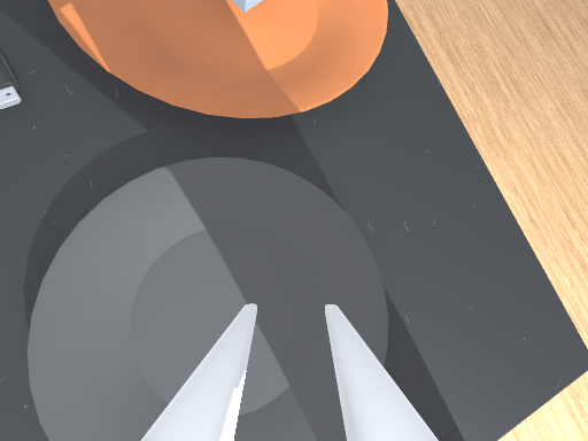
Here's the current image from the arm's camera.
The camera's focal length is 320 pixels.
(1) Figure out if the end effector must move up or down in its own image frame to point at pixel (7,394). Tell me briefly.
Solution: Down from the camera's view.
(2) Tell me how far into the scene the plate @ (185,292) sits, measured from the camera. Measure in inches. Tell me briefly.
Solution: 7.2 in or so.
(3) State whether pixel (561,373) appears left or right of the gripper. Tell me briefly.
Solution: Easy: right.
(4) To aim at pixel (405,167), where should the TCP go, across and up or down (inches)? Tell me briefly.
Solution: Shift 3.5 in right and 1.9 in up.
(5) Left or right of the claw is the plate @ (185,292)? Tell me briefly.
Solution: From what I can see, left.
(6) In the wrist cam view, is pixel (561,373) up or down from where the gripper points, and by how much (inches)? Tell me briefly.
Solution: 3.7 in down in the wrist view.
